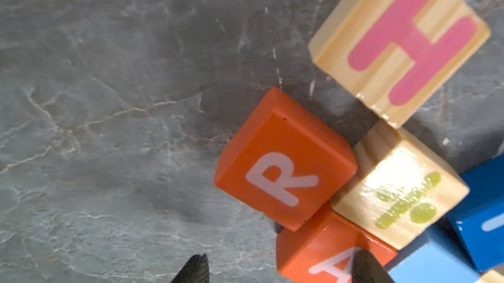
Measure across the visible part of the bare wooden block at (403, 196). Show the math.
Actual size ≈ 3.1 cm
Endpoints: (356, 158), (434, 221)
Apparent size = √((434 − 356)² + (221 − 158)²) = 100 px
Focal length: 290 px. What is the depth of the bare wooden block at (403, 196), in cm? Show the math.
Depth = focal length × actual size ÷ apparent size = 290 × 3.1 ÷ 100 = 9.0 cm
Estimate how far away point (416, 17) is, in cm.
6.2
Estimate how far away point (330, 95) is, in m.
0.086
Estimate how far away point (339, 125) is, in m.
0.090
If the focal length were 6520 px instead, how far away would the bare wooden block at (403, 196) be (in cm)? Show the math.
Depth = focal length × actual size ÷ apparent size = 6520 × 3.1 ÷ 100 = 202.1 cm
